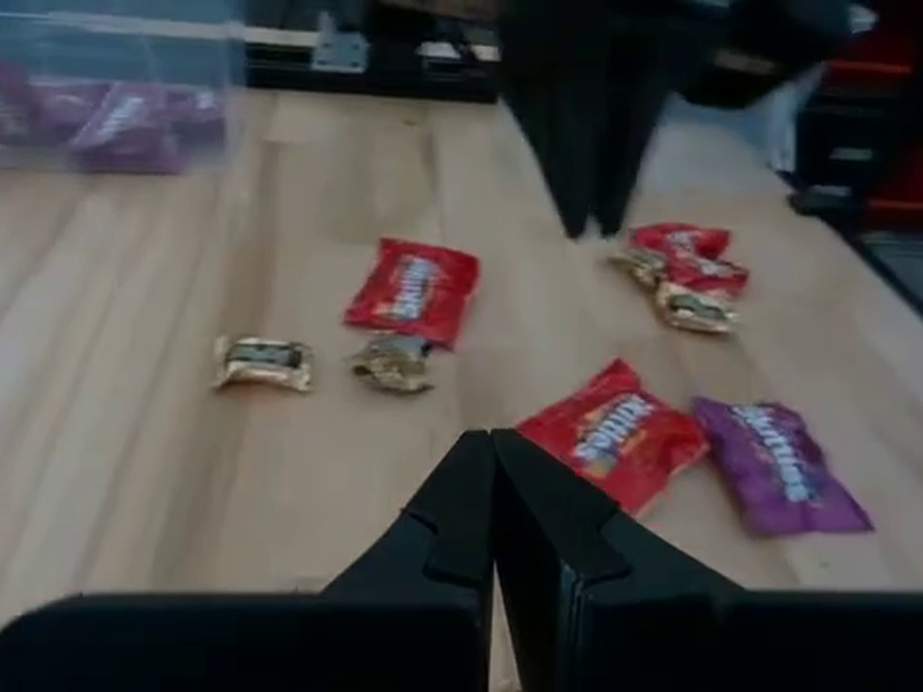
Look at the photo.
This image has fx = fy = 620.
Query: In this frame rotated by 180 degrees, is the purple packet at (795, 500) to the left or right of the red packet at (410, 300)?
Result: Left
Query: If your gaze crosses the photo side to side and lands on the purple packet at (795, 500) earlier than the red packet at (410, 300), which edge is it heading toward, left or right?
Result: Left
